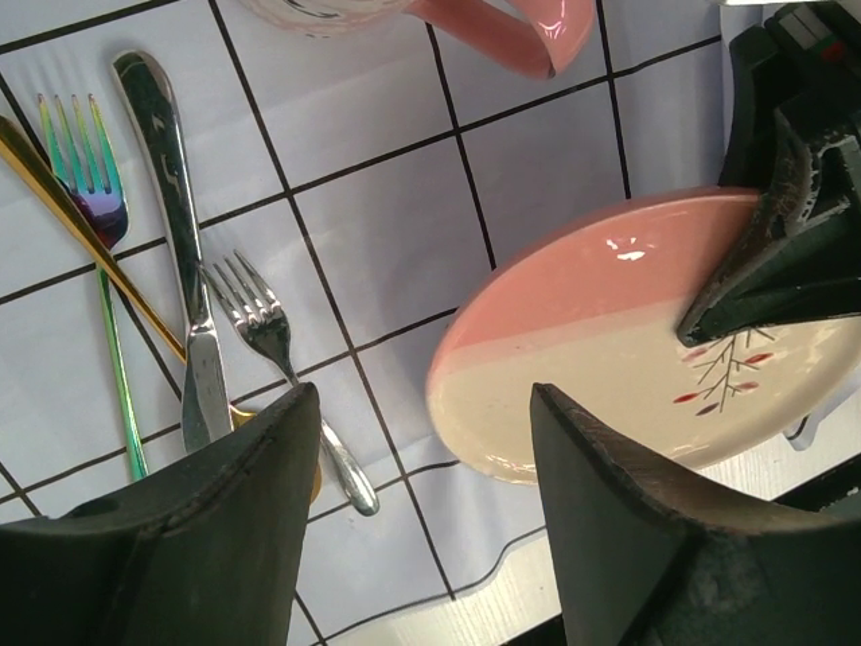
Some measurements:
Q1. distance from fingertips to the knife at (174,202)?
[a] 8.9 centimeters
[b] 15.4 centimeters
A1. b

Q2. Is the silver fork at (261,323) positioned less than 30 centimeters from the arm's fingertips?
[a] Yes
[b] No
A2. a

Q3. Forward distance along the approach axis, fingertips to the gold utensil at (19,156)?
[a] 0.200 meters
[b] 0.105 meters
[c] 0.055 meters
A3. b

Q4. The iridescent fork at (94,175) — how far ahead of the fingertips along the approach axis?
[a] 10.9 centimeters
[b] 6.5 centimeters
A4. a

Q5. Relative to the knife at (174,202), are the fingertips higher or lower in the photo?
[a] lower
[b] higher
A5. a

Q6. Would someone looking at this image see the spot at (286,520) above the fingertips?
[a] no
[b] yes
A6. a

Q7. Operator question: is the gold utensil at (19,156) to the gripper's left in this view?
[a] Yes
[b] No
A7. a

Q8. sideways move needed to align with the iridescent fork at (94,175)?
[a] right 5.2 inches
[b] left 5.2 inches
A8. b

